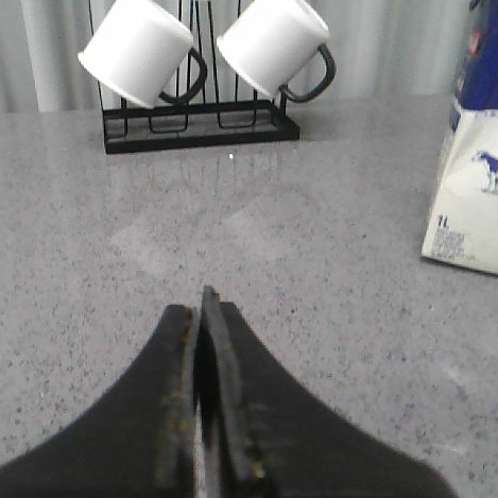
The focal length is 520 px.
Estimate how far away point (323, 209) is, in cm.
45.3
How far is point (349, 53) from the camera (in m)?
0.767
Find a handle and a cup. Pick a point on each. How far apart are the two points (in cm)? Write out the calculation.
Handle: at (329, 75), depth: about 54.1 cm
Cup: at (140, 44), depth: about 49.8 cm
Offset across the image: about 19.2 cm
Depth offset = 54.1 - 49.8 = 4.3 cm
Total distance = sqrt(offset across the image^2 + depth offset^2) = sqrt(19.2^2 + 4.3^2) = 19.7 cm
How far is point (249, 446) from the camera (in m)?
0.065
